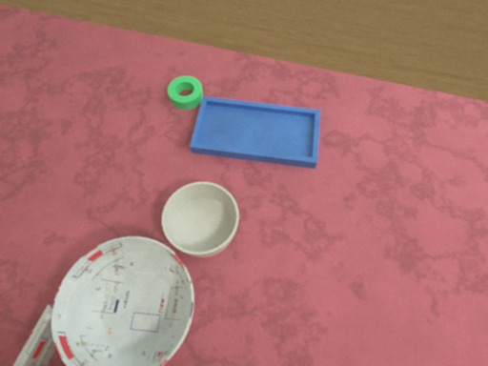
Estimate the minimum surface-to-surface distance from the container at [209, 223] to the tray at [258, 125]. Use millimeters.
70
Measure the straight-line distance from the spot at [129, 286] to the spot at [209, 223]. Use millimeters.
132
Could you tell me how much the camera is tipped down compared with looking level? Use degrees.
64
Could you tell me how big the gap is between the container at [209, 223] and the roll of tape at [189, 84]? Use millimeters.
164
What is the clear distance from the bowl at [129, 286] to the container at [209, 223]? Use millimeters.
11
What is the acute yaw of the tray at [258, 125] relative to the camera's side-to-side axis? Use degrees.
8
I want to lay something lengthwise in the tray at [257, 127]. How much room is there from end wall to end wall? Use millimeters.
179
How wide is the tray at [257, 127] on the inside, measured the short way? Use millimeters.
83
